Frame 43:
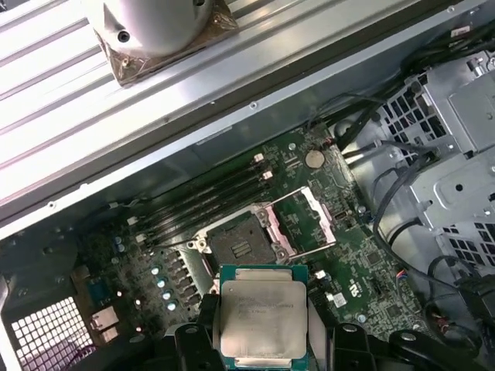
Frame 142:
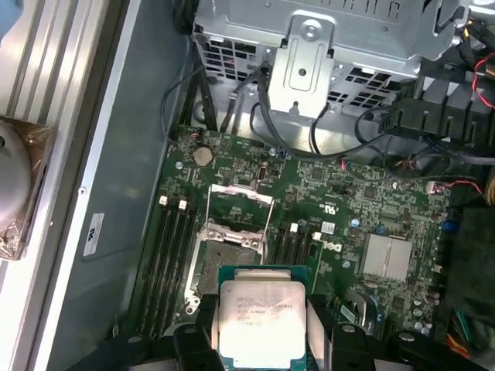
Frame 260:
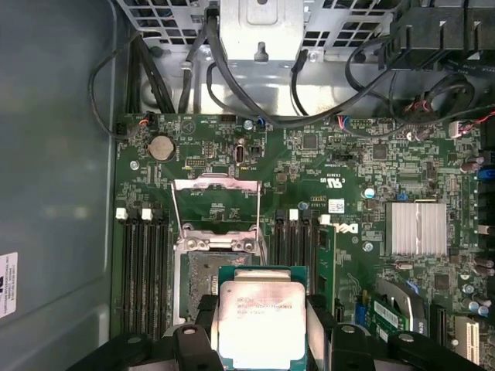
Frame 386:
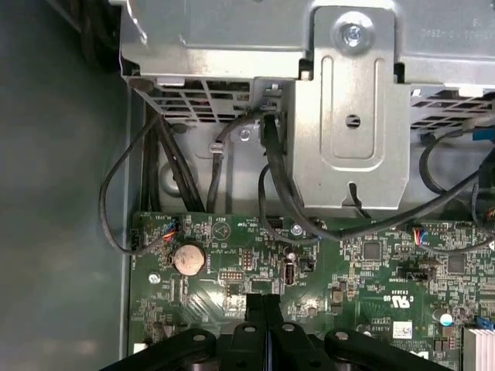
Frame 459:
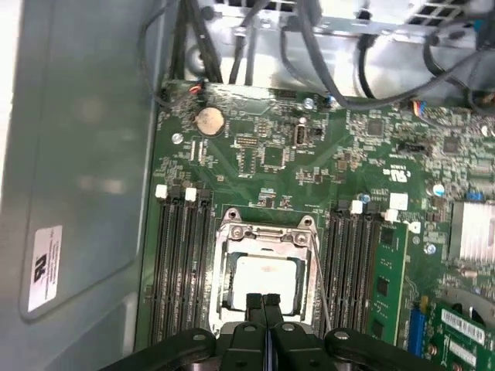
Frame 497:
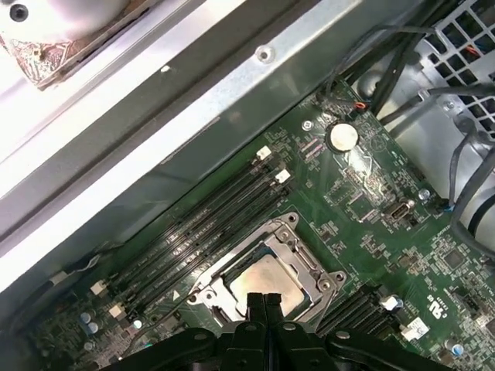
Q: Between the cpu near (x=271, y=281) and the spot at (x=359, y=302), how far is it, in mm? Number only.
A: 68
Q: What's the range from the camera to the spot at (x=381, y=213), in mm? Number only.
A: 226
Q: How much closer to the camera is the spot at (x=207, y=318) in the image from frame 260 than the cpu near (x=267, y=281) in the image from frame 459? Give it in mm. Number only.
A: 93
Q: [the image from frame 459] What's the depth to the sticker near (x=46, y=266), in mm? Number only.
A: 116
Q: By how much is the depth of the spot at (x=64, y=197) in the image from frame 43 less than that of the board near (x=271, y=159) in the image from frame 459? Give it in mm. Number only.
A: 40
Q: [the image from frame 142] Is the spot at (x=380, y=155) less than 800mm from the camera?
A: yes
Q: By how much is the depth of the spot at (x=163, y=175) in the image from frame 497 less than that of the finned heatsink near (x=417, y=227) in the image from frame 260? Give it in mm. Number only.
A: 103
